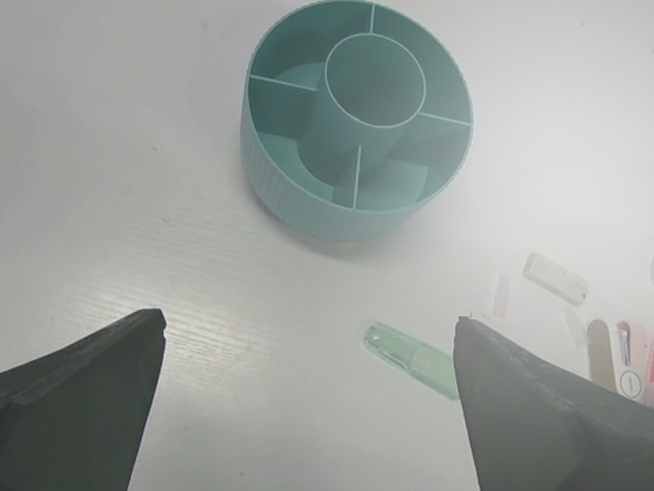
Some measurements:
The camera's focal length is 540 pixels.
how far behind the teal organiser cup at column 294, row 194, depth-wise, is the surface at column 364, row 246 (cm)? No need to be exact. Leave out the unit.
9
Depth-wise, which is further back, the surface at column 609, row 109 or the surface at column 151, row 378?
surface at column 609, row 109
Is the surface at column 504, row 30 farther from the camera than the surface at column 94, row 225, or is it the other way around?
surface at column 504, row 30
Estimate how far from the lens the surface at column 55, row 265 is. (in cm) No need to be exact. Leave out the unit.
36
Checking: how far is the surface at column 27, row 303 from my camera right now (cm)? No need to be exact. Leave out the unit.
35
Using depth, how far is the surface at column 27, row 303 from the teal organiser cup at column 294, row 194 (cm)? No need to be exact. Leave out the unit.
20
